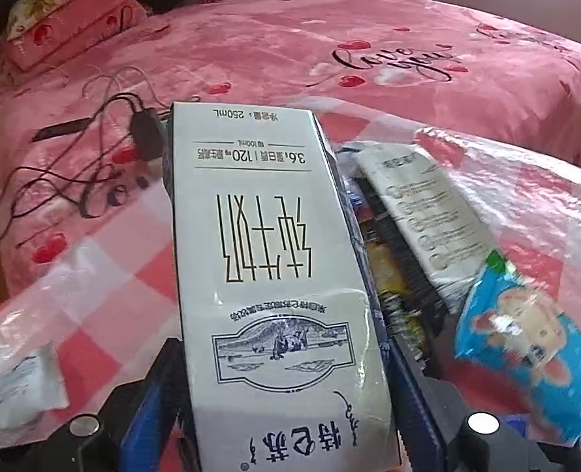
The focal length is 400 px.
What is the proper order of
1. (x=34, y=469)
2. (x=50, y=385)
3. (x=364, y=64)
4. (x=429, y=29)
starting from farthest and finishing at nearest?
(x=429, y=29) > (x=364, y=64) > (x=50, y=385) > (x=34, y=469)

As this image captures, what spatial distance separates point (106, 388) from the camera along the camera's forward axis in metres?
0.22

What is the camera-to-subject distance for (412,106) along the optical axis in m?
0.63

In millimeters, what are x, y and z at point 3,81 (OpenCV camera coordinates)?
(-1191, -649, 1271)

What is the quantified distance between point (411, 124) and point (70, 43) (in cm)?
151.3

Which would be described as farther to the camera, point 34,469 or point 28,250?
point 28,250

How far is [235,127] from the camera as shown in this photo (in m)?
0.13

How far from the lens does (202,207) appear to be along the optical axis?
0.379 feet

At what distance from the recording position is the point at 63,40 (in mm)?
1282

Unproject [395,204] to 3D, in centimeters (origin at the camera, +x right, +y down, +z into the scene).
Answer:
(6.8, -2.1, 25.4)

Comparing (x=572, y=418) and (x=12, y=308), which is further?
(x=12, y=308)

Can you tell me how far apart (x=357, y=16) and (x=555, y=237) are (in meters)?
1.20

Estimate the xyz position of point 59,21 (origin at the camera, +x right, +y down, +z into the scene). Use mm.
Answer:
(-912, -855, 1240)

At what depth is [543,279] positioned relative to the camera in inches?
9.63

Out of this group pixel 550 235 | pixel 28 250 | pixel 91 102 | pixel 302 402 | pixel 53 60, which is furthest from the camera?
pixel 53 60

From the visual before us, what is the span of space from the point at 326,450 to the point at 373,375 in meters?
0.02

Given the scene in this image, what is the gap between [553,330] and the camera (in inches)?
6.90

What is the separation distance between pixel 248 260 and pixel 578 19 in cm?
256.2

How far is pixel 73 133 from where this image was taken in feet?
2.47

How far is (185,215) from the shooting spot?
0.11 metres

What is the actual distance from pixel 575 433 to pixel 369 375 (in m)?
0.15

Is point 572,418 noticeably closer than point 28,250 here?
Yes

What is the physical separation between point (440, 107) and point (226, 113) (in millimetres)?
586
